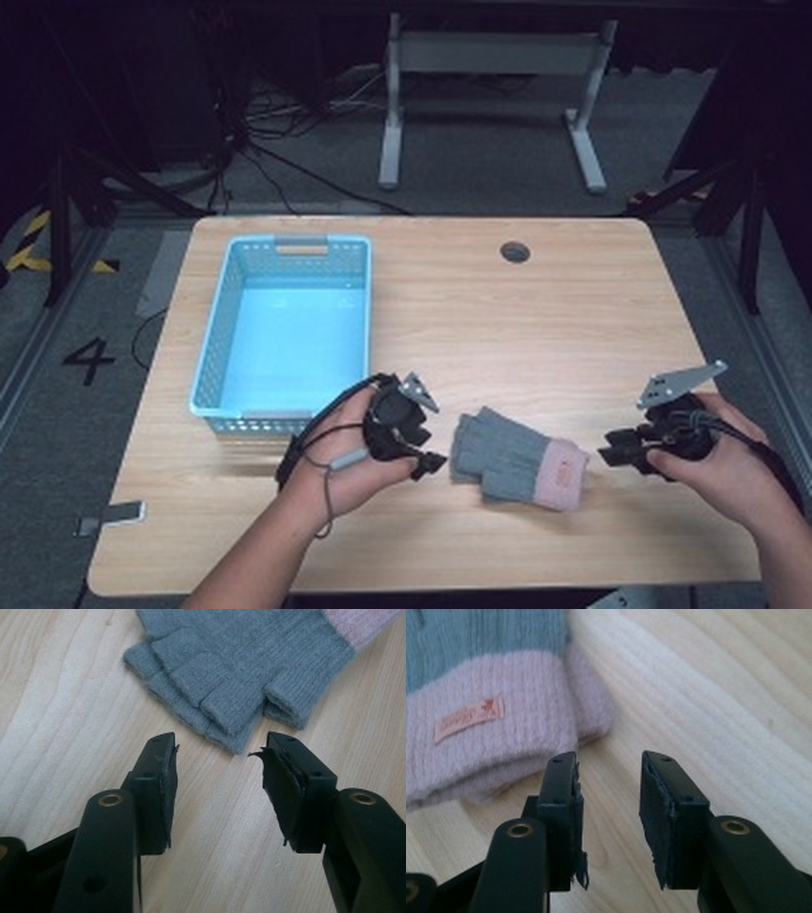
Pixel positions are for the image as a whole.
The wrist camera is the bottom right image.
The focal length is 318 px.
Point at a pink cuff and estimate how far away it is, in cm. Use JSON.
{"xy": [486, 737], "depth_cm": 12.5}
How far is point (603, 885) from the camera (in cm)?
13.9
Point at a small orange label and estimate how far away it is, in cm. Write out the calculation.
Pixel: (470, 718)
Edge pixels: (434, 731), (503, 704)
Apparent span = sqrt((503 - 434)^2 + (731 - 704)^2) = 74 px
Physical span: about 3.1 cm
Distance = focal length * physical span / apparent span = 318 * 3.1 / 74 = 13.3 cm
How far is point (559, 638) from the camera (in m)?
0.17
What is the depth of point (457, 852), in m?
0.15
